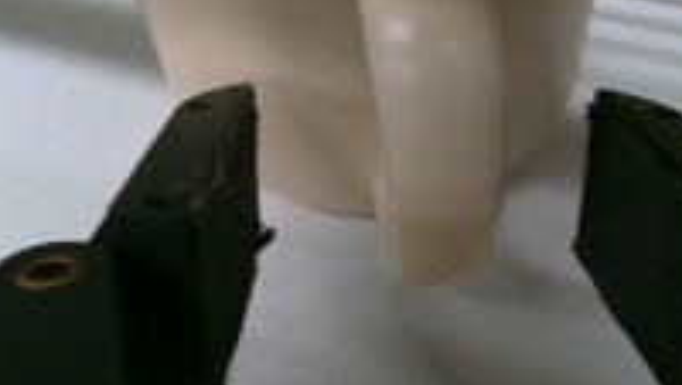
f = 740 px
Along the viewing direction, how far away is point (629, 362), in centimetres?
approximately 12.6 centimetres
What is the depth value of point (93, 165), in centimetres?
approximately 15.5 centimetres
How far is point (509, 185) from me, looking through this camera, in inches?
approximately 5.7 inches
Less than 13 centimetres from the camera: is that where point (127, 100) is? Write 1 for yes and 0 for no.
0
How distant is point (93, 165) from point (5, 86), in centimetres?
approximately 3.3 centimetres
